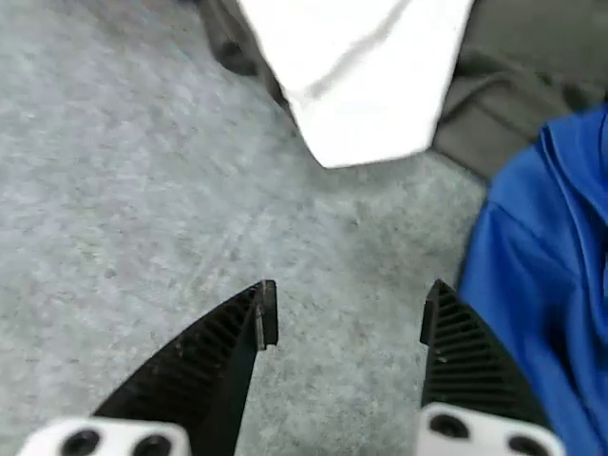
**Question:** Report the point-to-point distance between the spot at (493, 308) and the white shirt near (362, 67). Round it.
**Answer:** Roughly 12 cm.

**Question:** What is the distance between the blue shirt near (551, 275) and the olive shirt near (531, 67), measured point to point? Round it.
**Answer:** My estimate is 9 cm.

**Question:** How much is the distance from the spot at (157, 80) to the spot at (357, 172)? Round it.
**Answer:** 10 cm

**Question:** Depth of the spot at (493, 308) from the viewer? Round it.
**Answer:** Roughly 20 cm.

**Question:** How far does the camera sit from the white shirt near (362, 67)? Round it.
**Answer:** Somewhere near 15 cm.

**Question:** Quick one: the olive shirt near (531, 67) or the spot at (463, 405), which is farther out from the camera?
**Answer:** The olive shirt near (531, 67), it's more distant.

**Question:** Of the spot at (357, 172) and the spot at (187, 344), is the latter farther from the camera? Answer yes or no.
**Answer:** no

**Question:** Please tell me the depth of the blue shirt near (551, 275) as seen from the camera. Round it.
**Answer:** The depth is 19 cm.

